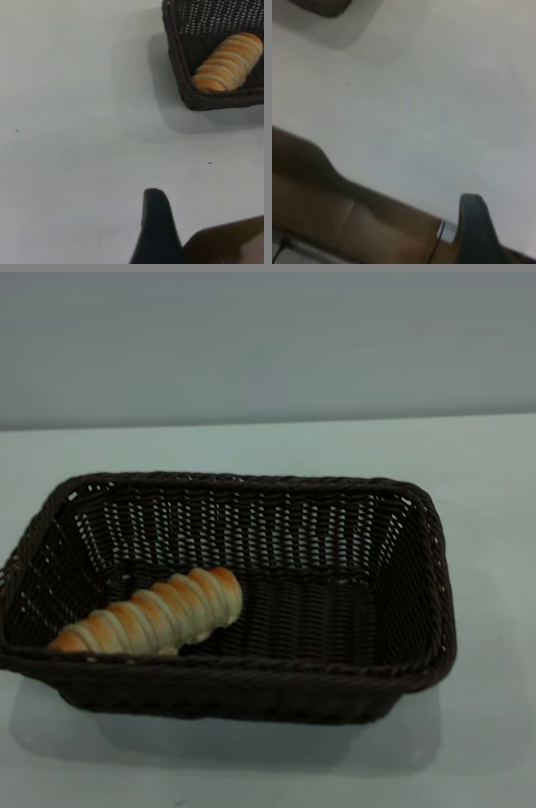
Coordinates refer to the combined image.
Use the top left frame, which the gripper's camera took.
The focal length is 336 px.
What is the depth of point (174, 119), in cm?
53.4
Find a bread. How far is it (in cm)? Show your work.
Position in the image: (227, 61)
Edges: (214, 51), (245, 79)
Apparent span = √((245 - 214)² + (79 - 51)²) = 42 px
Real span ≈ 6.4 cm
Distance = focal length × real span / apparent span = 336 × 6.4 / 42 = 51.2 cm
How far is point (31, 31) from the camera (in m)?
0.612
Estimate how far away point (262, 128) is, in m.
0.525
